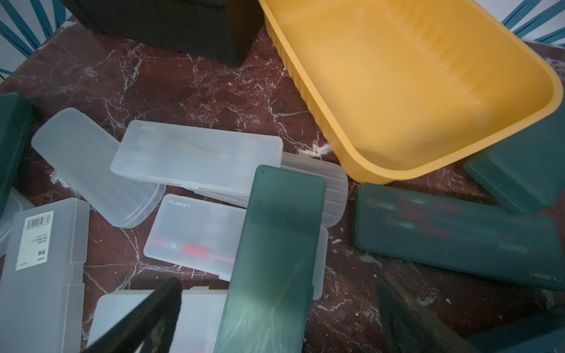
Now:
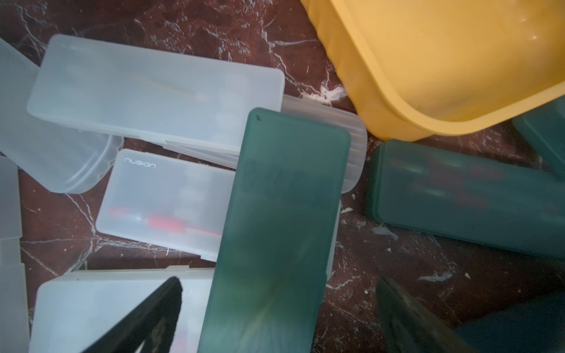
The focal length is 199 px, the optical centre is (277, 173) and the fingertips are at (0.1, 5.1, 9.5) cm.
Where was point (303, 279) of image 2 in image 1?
[295, 290]
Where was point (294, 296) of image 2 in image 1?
[288, 304]
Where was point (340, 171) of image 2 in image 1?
[320, 207]
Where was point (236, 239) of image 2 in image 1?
[246, 259]
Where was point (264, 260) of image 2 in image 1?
[266, 275]
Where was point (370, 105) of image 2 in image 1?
[345, 158]
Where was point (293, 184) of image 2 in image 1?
[288, 217]
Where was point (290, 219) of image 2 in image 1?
[284, 243]
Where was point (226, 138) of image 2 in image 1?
[240, 185]
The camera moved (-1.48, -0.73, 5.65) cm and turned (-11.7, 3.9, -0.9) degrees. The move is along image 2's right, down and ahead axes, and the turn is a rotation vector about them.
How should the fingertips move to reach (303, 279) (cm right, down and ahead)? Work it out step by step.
Same point in image 1: (295, 290)
Lens distortion: small
With the camera's turn undone = (295, 290) rotated by (11.7, -3.9, 0.9) degrees = (279, 240)
Parallax in y = 240 − 279 = -39 px
Pixels from centre = 240 − 173 = 67 px
Depth = (focal length × move down − pixels from centre × move ahead) ÷ parallax = (199 × (-0.73) − 67 × 5.65) ÷ (-39) = (-145.27 − 378.55) ÷ (-39) = -523.82 ÷ (-39) = 13.4 cm
Right of the camera ≈ 1.8 cm
Down from the camera ≈ 6.7 cm
From the fingertips = (right, down, depth) − fingertips = (1.8, 6.7, 13.4) − (0.1, 5.1, 9.5) = (1.7, 1.6, 3.9) cm
Between the fingers? no
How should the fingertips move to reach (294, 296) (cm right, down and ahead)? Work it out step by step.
Same point in image 1: (288, 304)
Lens distortion: small
With the camera's turn undone = (288, 304) rotated by (11.7, -3.9, 0.9) degrees = (272, 252)
Parallax in y = 252 − 296 = -44 px
Pixels from centre = 252 − 173 = 79 px
Depth = (focal length × move down − pixels from centre × move ahead) ÷ parallax = (199 × (-0.73) − 79 × 5.65) ÷ (-44) = (-145.27 − 446.35) ÷ (-44) = -591.62 ÷ (-44) = 13.4 cm
Right of the camera ≈ 1.1 cm
Down from the camera ≈ 7.7 cm
From the fingertips = (right, down, depth) − fingertips = (1.1, 7.7, 13.4) − (0.1, 5.1, 9.5) = (1.0, 2.6, 3.9) cm
Between the fingers? no
